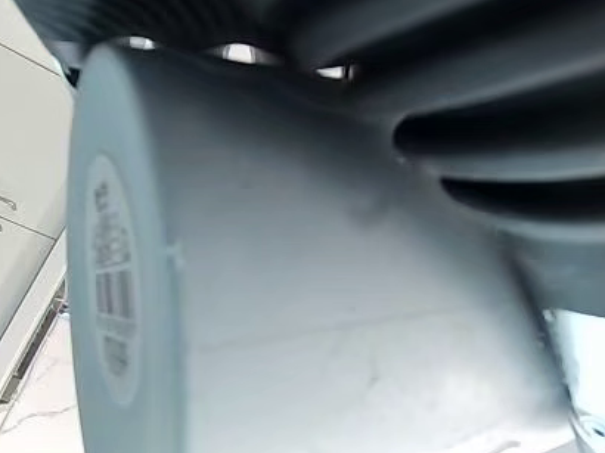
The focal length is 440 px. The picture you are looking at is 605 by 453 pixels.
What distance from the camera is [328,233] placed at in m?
0.06

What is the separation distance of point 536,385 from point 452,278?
0.03 meters

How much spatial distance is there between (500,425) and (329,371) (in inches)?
1.48

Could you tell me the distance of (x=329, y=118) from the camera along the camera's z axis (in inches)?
2.58

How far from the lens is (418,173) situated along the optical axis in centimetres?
6.7

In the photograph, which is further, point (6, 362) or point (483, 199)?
point (6, 362)

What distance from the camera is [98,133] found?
73 mm

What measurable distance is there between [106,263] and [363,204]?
44 millimetres

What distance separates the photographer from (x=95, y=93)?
7.3 centimetres

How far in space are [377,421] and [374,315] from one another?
0.052ft

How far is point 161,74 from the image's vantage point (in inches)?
2.44

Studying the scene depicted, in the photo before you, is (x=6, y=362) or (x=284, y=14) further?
(x=6, y=362)

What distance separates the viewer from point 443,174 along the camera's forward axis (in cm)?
6.5

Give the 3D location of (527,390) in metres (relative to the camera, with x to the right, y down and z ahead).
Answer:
(0.039, 0.029, 0.077)

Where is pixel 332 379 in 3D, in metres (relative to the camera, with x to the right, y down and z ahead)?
(0.004, 0.021, 0.061)

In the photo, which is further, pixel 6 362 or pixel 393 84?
pixel 6 362

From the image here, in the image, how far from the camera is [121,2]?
6.8cm

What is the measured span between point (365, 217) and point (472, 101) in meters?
0.02

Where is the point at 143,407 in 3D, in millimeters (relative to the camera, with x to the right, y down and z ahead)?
(-22, 25, 64)

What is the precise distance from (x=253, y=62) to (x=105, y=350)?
5.5 cm

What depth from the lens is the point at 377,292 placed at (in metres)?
0.06
